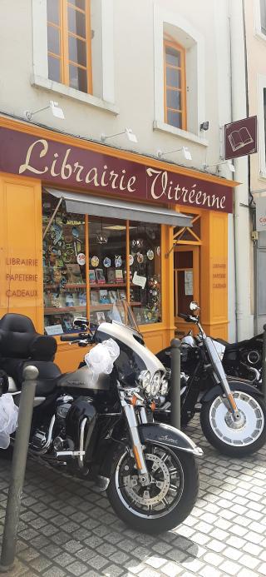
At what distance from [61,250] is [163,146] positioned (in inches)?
101

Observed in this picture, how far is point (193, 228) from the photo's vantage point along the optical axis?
8.45 metres

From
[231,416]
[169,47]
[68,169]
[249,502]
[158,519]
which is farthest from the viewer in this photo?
[169,47]

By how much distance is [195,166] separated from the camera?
808 centimetres

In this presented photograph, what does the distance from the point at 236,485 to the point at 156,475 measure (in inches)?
43.4

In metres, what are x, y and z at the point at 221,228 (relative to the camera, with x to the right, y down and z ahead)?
(1.69, -1.15, 8.65)

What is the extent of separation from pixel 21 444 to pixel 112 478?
75 cm

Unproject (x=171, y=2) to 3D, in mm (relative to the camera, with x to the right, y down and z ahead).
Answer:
(644, -4762, 7523)

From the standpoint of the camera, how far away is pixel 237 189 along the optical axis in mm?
8914

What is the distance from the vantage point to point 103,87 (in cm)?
643

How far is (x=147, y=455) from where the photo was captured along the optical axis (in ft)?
9.28

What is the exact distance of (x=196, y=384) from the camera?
4.31 metres

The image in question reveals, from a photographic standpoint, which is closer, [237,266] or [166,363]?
[166,363]

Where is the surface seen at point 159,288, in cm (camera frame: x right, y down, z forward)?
(45, 0, 781)

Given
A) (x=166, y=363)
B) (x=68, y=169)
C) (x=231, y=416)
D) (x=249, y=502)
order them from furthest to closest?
(x=68, y=169)
(x=166, y=363)
(x=231, y=416)
(x=249, y=502)

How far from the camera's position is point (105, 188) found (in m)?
6.47

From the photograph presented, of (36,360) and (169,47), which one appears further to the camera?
(169,47)

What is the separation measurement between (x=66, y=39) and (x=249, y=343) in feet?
15.8

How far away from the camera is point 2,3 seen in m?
5.30

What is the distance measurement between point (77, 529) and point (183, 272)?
6.23 meters

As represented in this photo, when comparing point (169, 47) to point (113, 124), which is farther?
point (169, 47)

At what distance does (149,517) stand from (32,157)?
4.24 meters

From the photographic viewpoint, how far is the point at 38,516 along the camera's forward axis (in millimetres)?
3111
